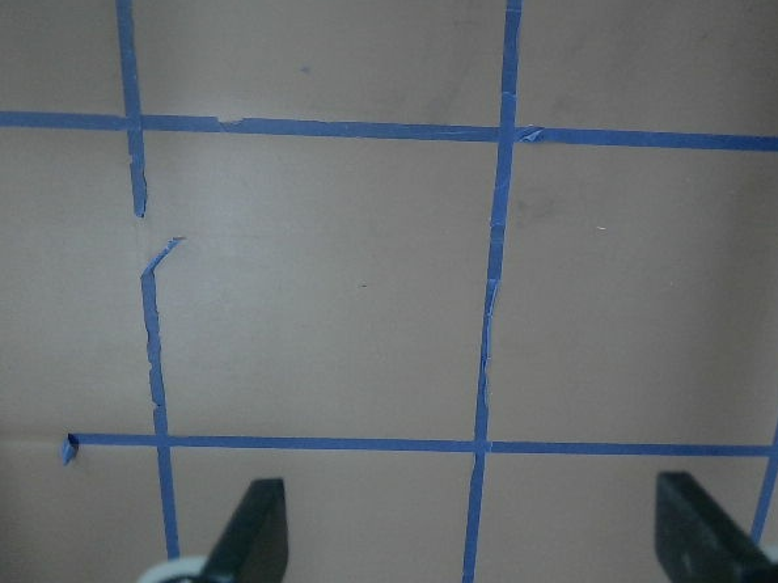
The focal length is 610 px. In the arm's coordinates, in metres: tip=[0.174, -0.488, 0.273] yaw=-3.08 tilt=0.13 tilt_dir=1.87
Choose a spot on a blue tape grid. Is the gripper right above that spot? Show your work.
Blue tape grid: pixel (132, 123)
Going straight down, the gripper lands at: (429, 264)
Error right in the image ~ -0.191 m
Error up in the image ~ 0.101 m
Image right, in the arm's axes = (cos(yaw), sin(yaw)) = (cos(-3.08), sin(-3.08)) = (-0.998, -0.062)
Image up, in the arm's axes = (-sin(yaw), cos(yaw)) = (0.062, -0.998)
Move = error right * image right + error up * image up = -0.191 * (-0.998, -0.062) + 0.101 * (0.062, -0.998) = (0.197, -0.089) m
Target = tip + move = (0.174, -0.488) + (0.197, -0.089) = (0.371, -0.577) m
Length of the move = sqrt(0.197**2 + (-0.089)**2) = 0.216 m
Lined up (within 0.02 m)? 0.216 >= 0.02, so no
